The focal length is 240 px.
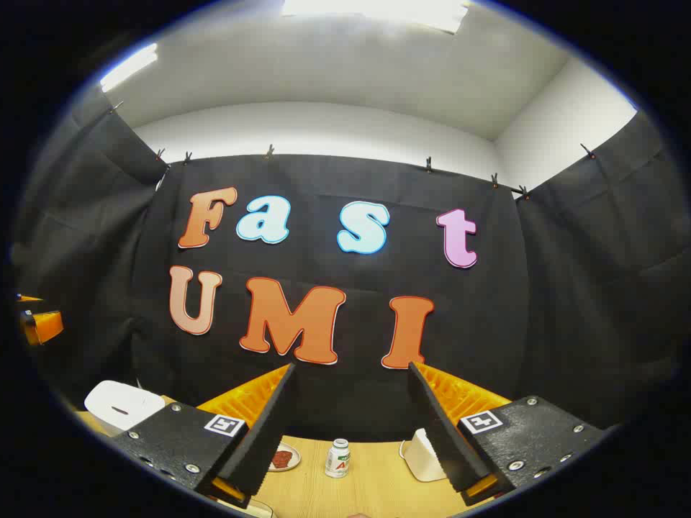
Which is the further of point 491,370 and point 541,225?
point 541,225

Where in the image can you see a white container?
[422,455]

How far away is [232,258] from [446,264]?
2.769 feet

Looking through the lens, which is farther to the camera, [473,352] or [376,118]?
[376,118]

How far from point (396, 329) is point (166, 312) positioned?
98.5 centimetres

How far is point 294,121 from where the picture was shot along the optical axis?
5.958ft

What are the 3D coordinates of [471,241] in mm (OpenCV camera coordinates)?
(541, -89, 887)

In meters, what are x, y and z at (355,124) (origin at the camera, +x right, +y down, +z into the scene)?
(0.085, -1.495, 1.888)

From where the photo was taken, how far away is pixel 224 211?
35.91 inches

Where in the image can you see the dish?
(282, 458)

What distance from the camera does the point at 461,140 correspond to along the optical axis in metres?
2.02

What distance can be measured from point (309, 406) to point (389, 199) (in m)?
1.00

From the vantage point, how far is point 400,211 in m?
0.92

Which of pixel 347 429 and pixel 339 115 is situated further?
pixel 339 115

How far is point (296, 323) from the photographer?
760mm

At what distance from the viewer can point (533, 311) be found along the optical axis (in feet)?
2.35

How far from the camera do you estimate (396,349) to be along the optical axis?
730mm

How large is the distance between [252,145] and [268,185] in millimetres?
1162

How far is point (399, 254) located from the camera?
0.85 metres

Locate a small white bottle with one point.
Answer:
[337,458]
